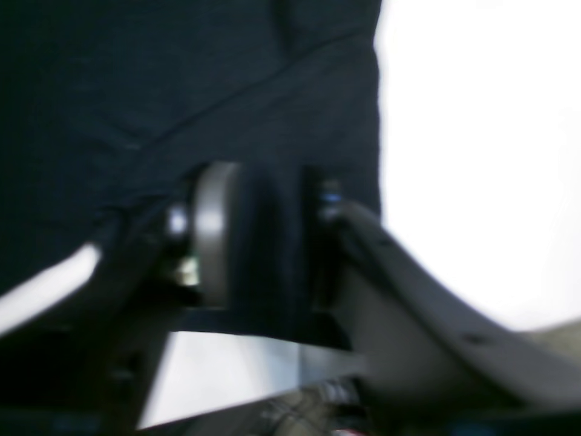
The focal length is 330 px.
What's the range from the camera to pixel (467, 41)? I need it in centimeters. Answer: 16.8
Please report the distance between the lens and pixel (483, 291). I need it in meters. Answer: 0.161
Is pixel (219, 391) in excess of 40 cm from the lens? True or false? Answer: False.
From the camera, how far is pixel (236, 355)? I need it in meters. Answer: 0.192
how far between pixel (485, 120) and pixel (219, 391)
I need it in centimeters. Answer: 20.4
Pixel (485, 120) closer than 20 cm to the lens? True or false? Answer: True.
